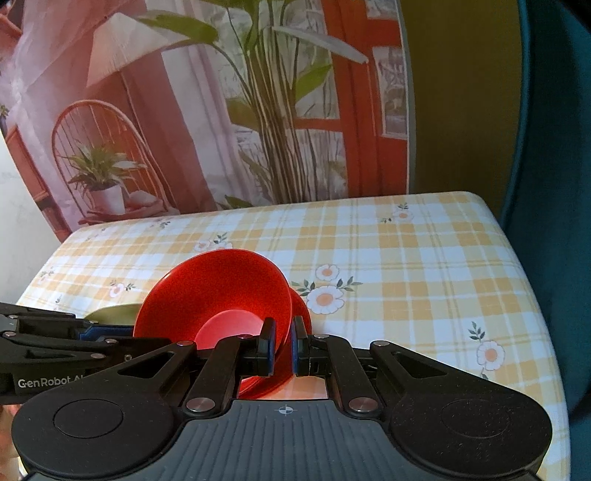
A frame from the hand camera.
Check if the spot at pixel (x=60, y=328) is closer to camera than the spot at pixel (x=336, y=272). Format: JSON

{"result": true}

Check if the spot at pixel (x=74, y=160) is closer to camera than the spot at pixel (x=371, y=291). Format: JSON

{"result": false}

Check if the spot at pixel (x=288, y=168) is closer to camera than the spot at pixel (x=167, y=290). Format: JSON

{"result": false}

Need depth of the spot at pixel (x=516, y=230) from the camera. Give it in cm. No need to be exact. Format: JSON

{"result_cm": 32}

